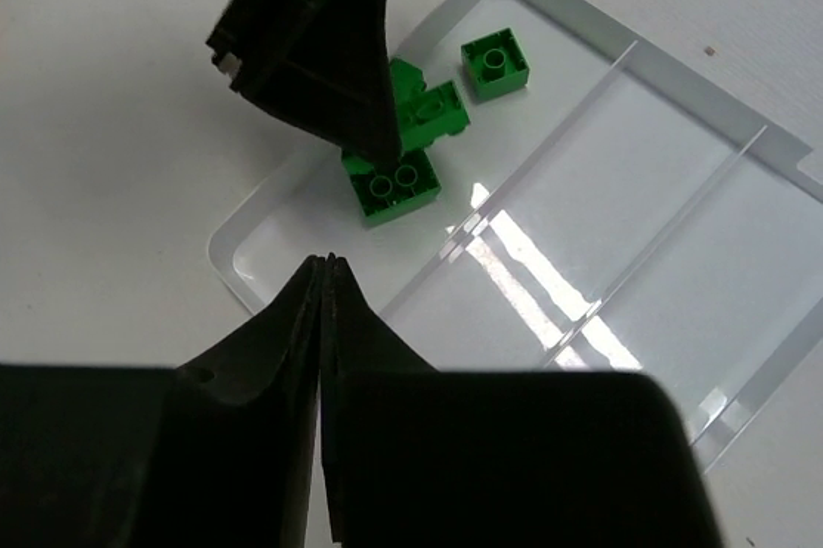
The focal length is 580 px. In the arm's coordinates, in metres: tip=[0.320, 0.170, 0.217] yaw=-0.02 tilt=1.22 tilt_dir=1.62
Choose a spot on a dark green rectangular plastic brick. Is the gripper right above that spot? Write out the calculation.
Dark green rectangular plastic brick: pixel (395, 191)
Where the gripper would land: (404, 343)
Error right in the image ≈ -0.001 m
Error up in the image ≈ 0.086 m
Image right, in the arm's axes = (cos(yaw), sin(yaw)) = (cos(-0.02), sin(-0.02)) = (1.000, -0.020)
Image up, in the arm's axes = (-sin(yaw), cos(yaw)) = (0.020, 1.000)
Move = error right * image right + error up * image up = -0.001 * (1.000, -0.020) + 0.086 * (0.020, 1.000) = (0.001, 0.086) m
New position = tip + move = (0.320, 0.170) + (0.001, 0.086) = (0.321, 0.256) m
Distance to move = sqrt(0.001^2 + 0.086^2) = 0.086 m
Lined up (within 0.02 m)? 0.086 >= 0.02, so no
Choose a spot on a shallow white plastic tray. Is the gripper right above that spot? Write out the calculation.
Shallow white plastic tray: pixel (624, 219)
Where the gripper would land: (404, 343)
Error right in the image ≈ 0.129 m
Error up in the image ≈ 0.068 m
Image right, in the arm's axes = (cos(yaw), sin(yaw)) = (cos(-0.02), sin(-0.02)) = (1.000, -0.020)
Image up, in the arm's axes = (-sin(yaw), cos(yaw)) = (0.020, 1.000)
Move = error right * image right + error up * image up = 0.129 * (1.000, -0.020) + 0.068 * (0.020, 1.000) = (0.130, 0.065) m
New position = tip + move = (0.320, 0.170) + (0.130, 0.065) = (0.450, 0.235) m
Distance to move = sqrt(0.130^2 + 0.065^2) = 0.145 m
Lined up (within 0.02 m)? 0.145 >= 0.02, so no
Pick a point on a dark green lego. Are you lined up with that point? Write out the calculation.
Dark green lego: pixel (495, 64)
Where the gripper would land: (404, 343)
Error right in the image ≈ 0.064 m
Error up in the image ≈ 0.168 m
Image right, in the arm's axes = (cos(yaw), sin(yaw)) = (cos(-0.02), sin(-0.02)) = (1.000, -0.020)
Image up, in the arm's axes = (-sin(yaw), cos(yaw)) = (0.020, 1.000)
Move = error right * image right + error up * image up = 0.064 * (1.000, -0.020) + 0.168 * (0.020, 1.000) = (0.067, 0.167) m
New position = tip + move = (0.320, 0.170) + (0.067, 0.167) = (0.387, 0.337) m
Distance to move = sqrt(0.067^2 + 0.167^2) = 0.180 m
Lined up (within 0.02 m)? 0.180 >= 0.02, so no
